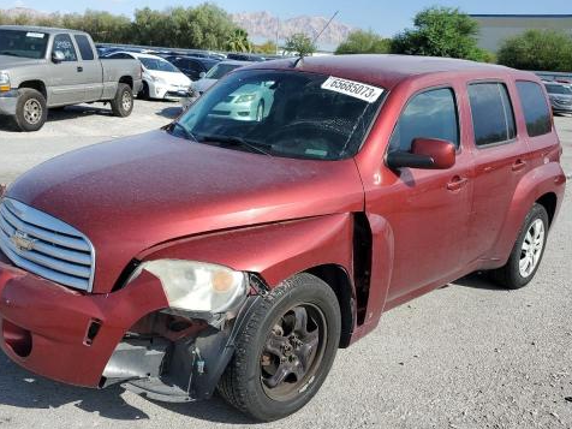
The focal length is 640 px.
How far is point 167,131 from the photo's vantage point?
438 centimetres

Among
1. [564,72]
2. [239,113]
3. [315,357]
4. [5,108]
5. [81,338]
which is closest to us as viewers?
[81,338]

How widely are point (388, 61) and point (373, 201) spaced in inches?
54.3

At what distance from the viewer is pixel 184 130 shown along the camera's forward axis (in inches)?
168

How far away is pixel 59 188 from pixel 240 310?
1.14 m

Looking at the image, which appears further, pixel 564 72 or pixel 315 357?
pixel 564 72

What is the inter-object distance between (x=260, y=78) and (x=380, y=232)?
4.89ft

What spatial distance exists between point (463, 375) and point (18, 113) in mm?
10330

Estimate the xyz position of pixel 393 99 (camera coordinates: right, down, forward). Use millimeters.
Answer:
(637, -684, 3813)

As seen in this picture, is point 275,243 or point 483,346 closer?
point 275,243

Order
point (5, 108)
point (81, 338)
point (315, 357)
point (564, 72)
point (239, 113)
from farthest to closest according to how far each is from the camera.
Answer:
point (564, 72) > point (5, 108) > point (239, 113) > point (315, 357) > point (81, 338)

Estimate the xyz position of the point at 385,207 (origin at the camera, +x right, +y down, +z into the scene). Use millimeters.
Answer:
(552, -40, 3577)

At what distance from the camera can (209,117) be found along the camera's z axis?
4266mm

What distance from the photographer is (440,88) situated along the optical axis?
4188 millimetres

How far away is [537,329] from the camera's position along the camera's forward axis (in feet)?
15.5

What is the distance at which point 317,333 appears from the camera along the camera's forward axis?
332 centimetres

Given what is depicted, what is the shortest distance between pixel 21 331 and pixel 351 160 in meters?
1.90

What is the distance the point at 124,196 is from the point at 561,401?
2.70 meters

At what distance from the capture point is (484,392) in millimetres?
3716

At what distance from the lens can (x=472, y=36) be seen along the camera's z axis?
2141 inches

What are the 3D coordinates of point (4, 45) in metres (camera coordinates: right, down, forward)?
(-5.49, -3.30, 12.29)

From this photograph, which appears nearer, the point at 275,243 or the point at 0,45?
the point at 275,243

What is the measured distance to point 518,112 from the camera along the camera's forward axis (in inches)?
199
